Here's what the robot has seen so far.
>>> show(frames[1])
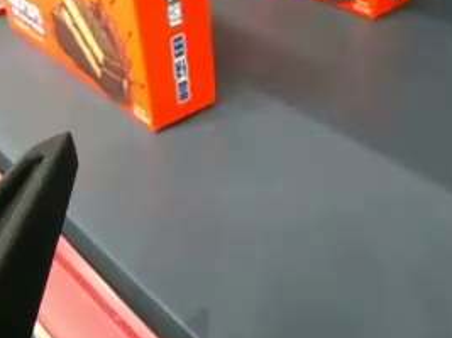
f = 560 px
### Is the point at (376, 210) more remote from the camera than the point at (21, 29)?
No

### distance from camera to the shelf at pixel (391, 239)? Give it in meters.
0.251m

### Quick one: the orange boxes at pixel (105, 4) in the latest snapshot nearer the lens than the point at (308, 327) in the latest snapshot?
No

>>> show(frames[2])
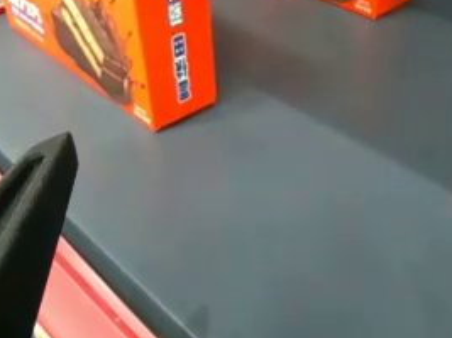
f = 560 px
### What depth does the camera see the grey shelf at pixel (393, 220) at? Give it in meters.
0.258m

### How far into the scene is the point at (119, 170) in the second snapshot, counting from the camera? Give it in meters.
0.285m

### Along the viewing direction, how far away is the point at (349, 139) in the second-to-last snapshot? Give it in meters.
0.304m

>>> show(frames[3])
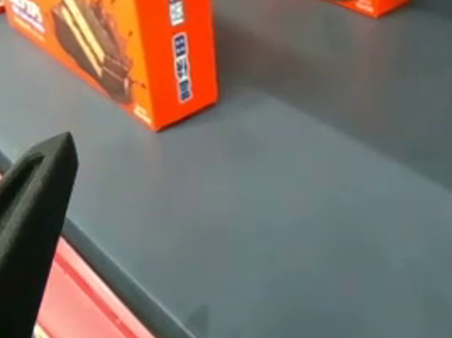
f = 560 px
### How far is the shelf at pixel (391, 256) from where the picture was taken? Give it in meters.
0.242m

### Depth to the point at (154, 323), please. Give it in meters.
0.216m

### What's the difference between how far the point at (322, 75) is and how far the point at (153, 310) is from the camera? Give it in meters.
0.127m

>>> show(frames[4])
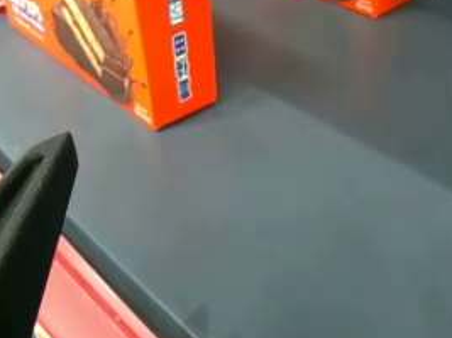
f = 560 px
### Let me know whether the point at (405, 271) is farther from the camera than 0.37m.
No

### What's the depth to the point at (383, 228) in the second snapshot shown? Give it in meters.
0.254m

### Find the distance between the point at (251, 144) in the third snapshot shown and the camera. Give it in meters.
0.298m

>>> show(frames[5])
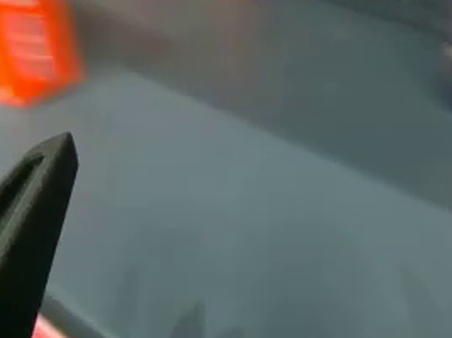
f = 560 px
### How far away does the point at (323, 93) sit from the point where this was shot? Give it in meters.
0.339m

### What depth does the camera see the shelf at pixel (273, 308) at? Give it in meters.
0.228m

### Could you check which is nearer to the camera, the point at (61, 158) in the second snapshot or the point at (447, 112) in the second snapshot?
The point at (61, 158) in the second snapshot

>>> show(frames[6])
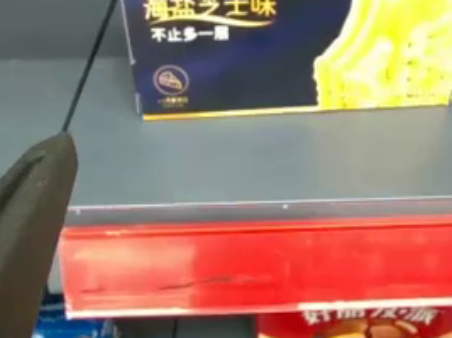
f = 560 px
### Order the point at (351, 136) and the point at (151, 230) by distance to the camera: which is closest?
The point at (151, 230)

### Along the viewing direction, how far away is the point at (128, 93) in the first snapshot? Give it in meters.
0.308m

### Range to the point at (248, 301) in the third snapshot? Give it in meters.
0.225m

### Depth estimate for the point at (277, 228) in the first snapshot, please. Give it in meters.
0.256m

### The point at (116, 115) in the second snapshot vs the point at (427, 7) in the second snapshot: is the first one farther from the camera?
No

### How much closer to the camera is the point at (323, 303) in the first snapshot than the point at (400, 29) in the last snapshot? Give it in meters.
0.054m

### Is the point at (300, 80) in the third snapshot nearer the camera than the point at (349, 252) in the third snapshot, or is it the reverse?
The point at (349, 252) in the third snapshot

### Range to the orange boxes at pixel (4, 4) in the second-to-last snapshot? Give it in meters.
0.297m

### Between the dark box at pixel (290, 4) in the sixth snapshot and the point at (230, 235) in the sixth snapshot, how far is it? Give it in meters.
0.116m

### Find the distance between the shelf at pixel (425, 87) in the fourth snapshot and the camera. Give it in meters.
0.338m

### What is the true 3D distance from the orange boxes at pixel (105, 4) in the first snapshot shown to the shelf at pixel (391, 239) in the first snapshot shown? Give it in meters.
0.178m

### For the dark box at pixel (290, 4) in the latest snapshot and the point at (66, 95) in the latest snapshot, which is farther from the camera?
The point at (66, 95) in the latest snapshot

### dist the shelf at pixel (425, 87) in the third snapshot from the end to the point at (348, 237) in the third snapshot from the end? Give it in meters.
0.138m

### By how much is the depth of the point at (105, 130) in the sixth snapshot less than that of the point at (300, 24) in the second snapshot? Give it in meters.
0.115m

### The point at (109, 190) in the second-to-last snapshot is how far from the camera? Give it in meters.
0.279m

